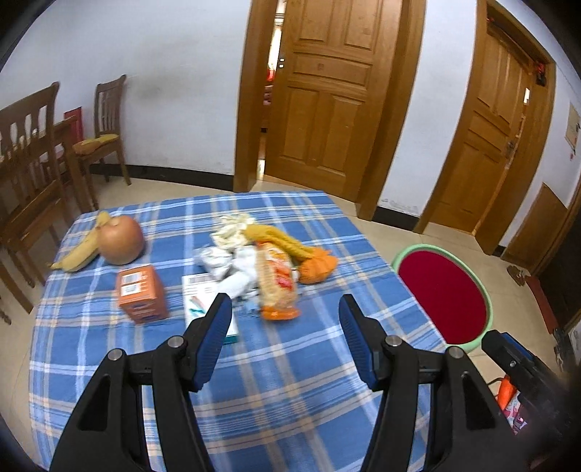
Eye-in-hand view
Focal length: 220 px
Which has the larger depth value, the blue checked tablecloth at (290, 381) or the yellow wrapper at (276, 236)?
The yellow wrapper.
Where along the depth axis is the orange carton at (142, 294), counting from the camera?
Approximately 18.1 centimetres.
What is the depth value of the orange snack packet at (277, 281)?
Approximately 22.5 centimetres.
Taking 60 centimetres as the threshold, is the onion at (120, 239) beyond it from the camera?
Nope.
